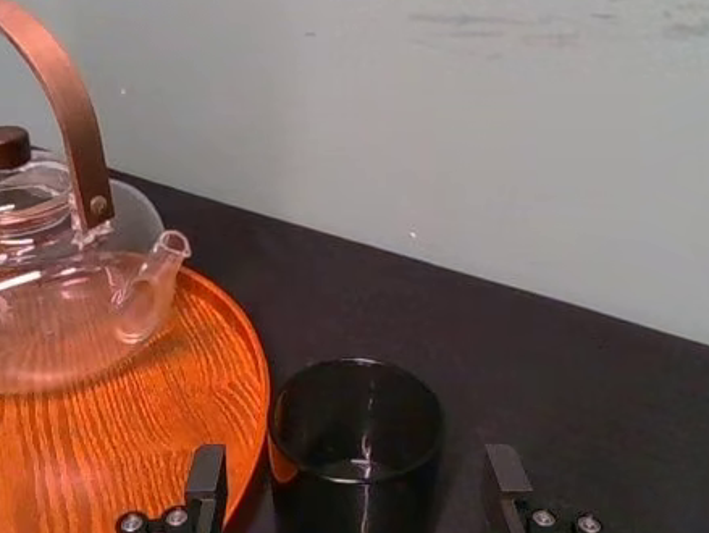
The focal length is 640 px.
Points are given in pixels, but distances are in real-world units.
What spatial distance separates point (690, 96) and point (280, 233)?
291 millimetres

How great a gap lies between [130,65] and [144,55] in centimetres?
2.3

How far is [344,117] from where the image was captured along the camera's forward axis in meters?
0.452

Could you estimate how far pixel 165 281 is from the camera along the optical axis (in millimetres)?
312

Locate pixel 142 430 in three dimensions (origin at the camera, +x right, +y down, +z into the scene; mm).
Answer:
(-103, 80, 306)

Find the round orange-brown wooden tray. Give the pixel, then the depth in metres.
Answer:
[57, 474], 0.281 metres

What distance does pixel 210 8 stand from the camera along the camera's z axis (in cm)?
47.5

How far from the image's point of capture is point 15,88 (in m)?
0.658

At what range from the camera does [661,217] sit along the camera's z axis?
368 mm

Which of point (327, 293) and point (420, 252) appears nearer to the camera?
point (327, 293)

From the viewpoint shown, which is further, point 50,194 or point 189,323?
point 189,323

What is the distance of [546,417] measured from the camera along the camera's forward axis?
1.044 ft

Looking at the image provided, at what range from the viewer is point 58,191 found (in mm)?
314

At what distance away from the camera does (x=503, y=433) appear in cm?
30.9

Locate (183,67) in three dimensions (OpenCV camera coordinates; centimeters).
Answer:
(-14.0, -16.3, 51.5)

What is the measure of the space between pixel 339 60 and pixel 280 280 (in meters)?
0.155

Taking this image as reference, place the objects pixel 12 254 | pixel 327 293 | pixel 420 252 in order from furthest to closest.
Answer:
pixel 420 252
pixel 327 293
pixel 12 254

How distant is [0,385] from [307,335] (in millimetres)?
165
